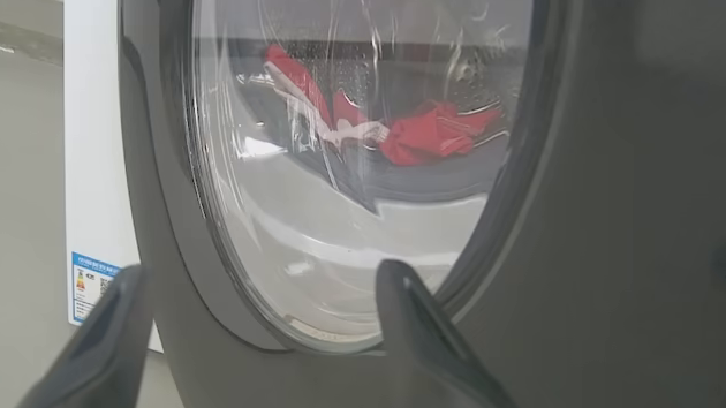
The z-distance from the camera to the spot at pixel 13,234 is 723 millimetres.
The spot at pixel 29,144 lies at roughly 904 millimetres from the camera.
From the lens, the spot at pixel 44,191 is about 810 millimetres away.
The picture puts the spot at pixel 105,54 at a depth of 441 millimetres.
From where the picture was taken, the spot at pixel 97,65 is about 449 millimetres away.
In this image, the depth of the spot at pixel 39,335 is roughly 606 millimetres.
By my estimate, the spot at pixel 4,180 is 809 millimetres from the camera.
